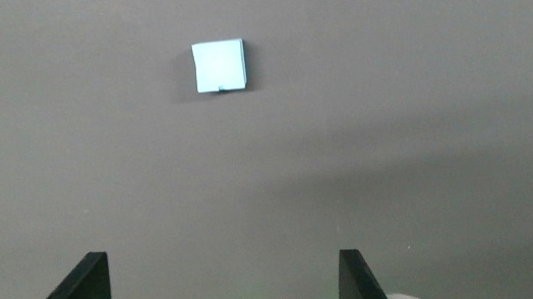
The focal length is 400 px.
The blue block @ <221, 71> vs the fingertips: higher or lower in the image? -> higher
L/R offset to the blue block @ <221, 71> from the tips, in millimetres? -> 27 millimetres to the left
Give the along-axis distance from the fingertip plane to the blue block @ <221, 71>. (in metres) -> 0.343 metres
